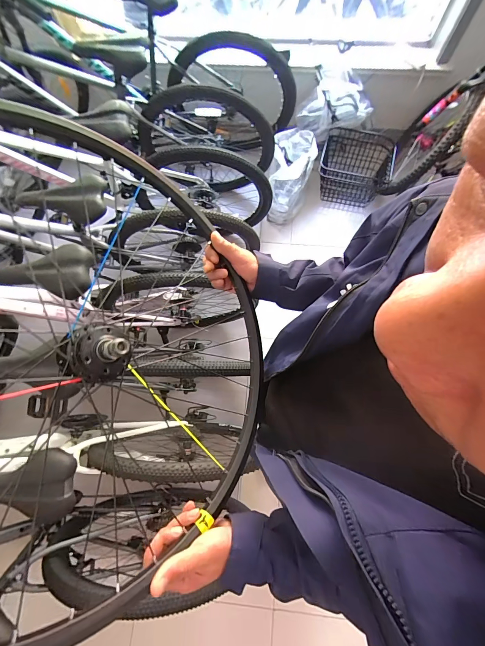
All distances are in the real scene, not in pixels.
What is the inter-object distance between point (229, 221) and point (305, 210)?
2.667 feet

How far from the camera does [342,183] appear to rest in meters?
1.595

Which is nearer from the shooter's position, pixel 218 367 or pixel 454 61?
pixel 218 367

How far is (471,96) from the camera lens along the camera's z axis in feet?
3.804

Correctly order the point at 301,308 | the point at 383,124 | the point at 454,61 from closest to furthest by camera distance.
1. the point at 301,308
2. the point at 454,61
3. the point at 383,124

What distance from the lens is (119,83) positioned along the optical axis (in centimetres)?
113.7

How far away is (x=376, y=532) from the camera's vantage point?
0.212 m

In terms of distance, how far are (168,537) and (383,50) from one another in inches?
75.93

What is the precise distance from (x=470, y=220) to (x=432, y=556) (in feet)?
0.671

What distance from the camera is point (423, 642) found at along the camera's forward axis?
16.7 cm

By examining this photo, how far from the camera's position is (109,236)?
119.5 cm

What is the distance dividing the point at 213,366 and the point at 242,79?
4.766ft

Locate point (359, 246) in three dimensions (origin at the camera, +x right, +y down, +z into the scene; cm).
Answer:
(16.7, -11.0, 42.1)

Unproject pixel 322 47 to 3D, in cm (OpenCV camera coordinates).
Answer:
(36.0, -124.6, 133.1)

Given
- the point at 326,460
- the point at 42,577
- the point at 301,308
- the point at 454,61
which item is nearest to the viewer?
the point at 326,460

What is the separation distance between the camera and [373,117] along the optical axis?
4.851ft

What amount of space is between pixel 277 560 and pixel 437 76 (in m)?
1.898

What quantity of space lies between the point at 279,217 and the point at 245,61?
0.755m

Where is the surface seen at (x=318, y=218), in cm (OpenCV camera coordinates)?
(43.6, -60.4, 169.1)

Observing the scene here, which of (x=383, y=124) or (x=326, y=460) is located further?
(x=383, y=124)

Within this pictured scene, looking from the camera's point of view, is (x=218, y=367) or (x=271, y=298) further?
(x=218, y=367)

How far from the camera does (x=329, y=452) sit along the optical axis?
0.308 metres

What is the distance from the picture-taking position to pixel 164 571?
0.340 m
